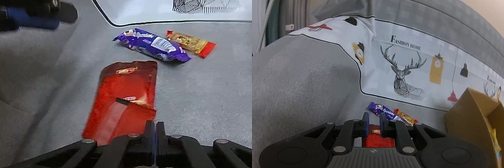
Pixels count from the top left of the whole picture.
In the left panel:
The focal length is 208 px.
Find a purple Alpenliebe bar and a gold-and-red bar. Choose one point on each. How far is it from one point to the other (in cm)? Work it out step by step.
Purple Alpenliebe bar: pixel (154, 47), depth ≈ 25.9 cm
Gold-and-red bar: pixel (190, 44), depth ≈ 26.4 cm
Gap across the image ≈ 4.7 cm
Depth gap = 26.4 − 25.9 = 0.5 cm
Total distance = √(gap across the image² + depth gap²) = √(4.7² + 0.5²) = 4.7 cm
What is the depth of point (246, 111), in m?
0.191
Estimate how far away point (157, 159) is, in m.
0.090
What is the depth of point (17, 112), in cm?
19.1
